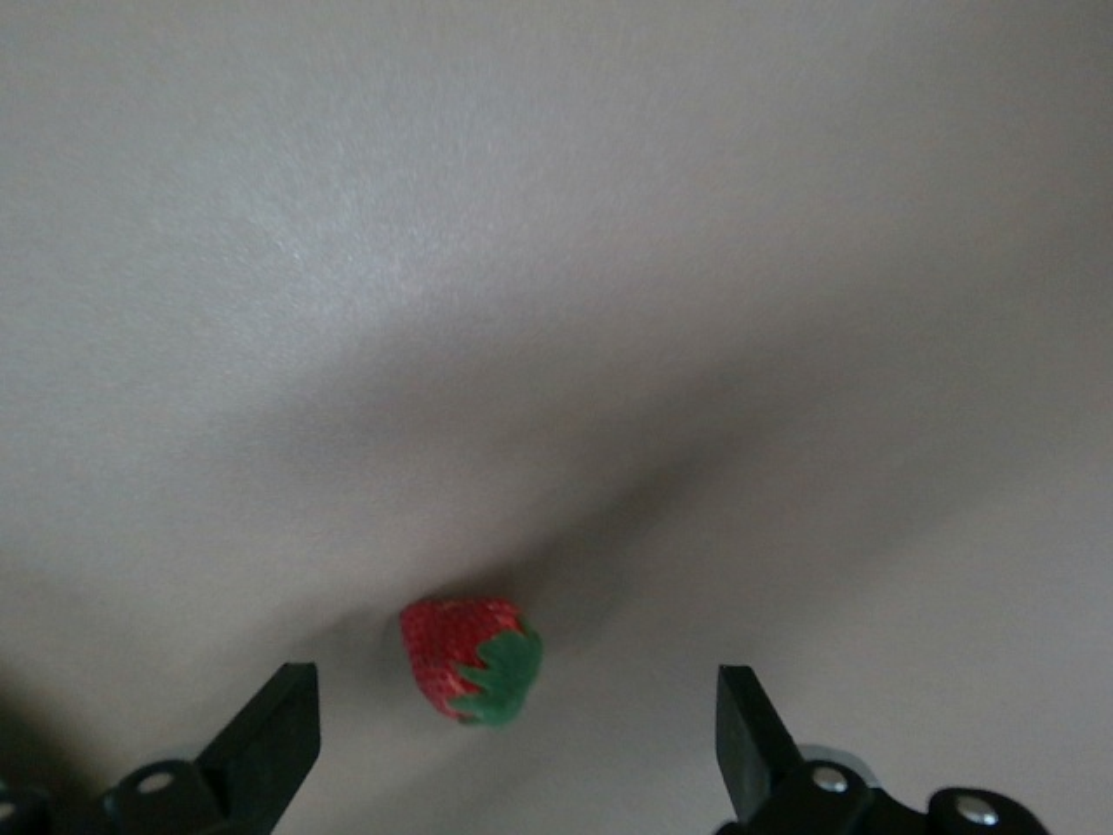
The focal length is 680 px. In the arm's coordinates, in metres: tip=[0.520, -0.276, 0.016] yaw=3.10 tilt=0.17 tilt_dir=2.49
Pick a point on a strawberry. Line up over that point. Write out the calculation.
Strawberry: at (473, 651)
Spot straight below the gripper: (519, 677)
Offset right in the picture: about -0.010 m
Offset up in the picture: about 0.008 m
Picture right, in the arm's axes = (cos(yaw), sin(yaw)) = (cos(3.10), sin(3.10)) = (-0.999, 0.042)
Picture up, in the arm's axes = (-sin(yaw), cos(yaw)) = (-0.042, -0.999)
Move = offset right * picture right + offset up * picture up = -0.010 * (-0.999, 0.042) + 0.008 * (-0.042, -0.999) = (0.010, -0.008) m
Goal = tip + move = (0.520, -0.276) + (0.010, -0.008) = (0.530, -0.284) m
Length of the move = sqrt(0.010^2 + (-0.008)^2) = 0.013 m
Lined up already (within 0.02 m)? 0.013 < 0.02, so yes
